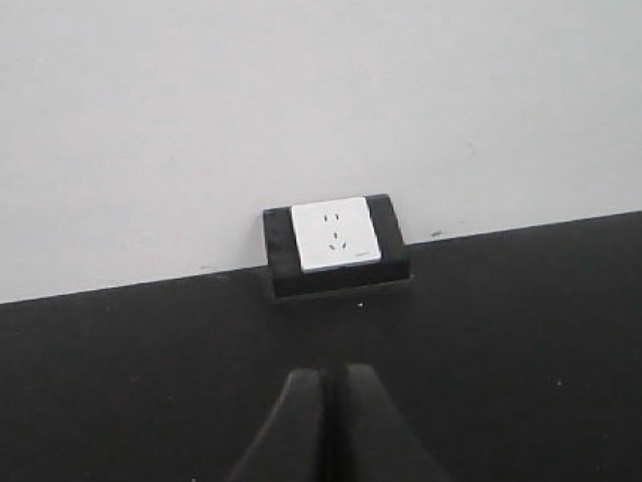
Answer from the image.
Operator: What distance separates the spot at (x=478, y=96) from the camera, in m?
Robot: 0.815 m.
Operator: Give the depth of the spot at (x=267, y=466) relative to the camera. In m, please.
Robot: 0.086 m.
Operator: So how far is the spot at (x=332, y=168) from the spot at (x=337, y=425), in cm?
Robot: 72.5 cm.
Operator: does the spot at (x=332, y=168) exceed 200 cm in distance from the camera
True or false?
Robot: False.
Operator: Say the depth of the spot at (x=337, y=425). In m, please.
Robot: 0.103 m.
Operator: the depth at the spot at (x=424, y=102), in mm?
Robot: 807 mm.
